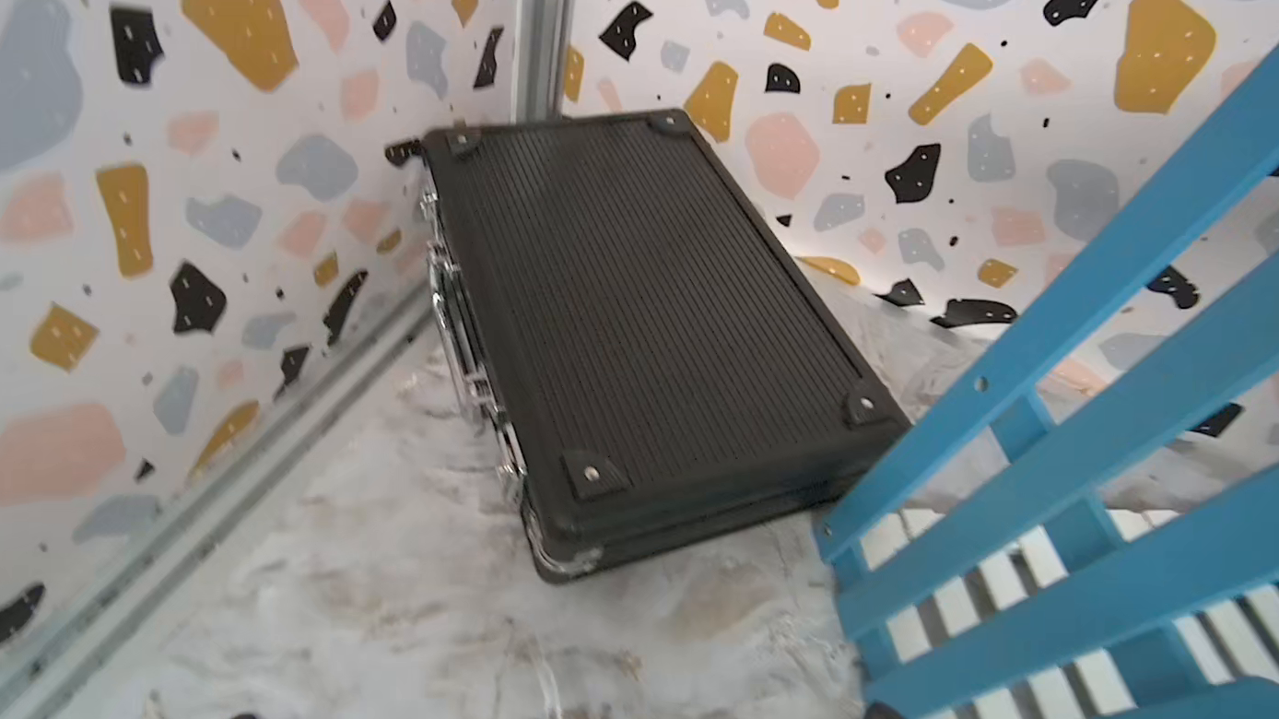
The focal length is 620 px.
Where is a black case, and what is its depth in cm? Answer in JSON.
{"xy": [646, 350], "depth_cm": 32.7}
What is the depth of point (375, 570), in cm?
30.6
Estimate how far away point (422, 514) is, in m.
0.33
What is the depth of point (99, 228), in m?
0.28
